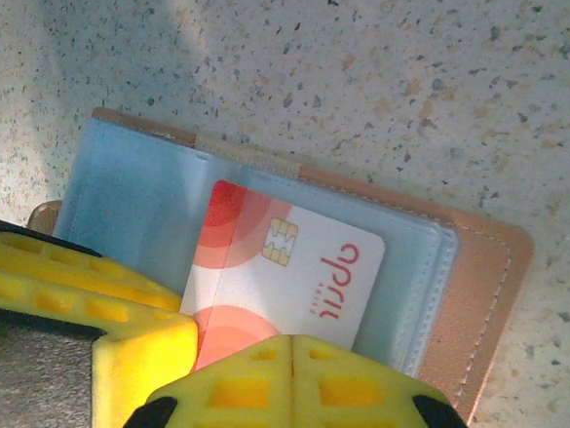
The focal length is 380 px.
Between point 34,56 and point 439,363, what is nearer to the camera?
point 439,363

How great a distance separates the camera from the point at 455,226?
8.9 cm

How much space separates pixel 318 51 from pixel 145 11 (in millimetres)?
85

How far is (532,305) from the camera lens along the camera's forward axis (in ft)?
0.263

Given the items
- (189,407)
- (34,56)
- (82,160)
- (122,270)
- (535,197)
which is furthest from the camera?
(34,56)

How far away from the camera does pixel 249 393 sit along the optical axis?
0.235 feet

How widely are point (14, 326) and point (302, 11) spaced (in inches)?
4.24

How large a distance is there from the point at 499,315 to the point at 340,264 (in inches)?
1.44

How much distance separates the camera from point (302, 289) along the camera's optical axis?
97 millimetres

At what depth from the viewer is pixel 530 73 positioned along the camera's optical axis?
0.082m

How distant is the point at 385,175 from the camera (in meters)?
0.098

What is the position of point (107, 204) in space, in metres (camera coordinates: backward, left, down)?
(-0.140, 0.065, -0.004)

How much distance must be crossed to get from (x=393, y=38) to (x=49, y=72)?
17.3 centimetres

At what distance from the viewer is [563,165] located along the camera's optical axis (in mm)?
79

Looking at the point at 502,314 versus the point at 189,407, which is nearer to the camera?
the point at 189,407

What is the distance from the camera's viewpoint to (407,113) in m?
0.096

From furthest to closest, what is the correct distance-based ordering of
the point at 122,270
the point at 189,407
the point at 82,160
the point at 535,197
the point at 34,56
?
1. the point at 34,56
2. the point at 82,160
3. the point at 122,270
4. the point at 535,197
5. the point at 189,407

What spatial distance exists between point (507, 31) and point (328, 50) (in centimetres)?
4.5

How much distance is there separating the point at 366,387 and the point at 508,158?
0.191 ft

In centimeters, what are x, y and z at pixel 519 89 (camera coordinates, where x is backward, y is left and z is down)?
(-8.3, -5.2, -2.8)

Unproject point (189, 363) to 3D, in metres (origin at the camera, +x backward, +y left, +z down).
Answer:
(-0.109, 0.027, 0.043)

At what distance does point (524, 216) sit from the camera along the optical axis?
0.269 feet
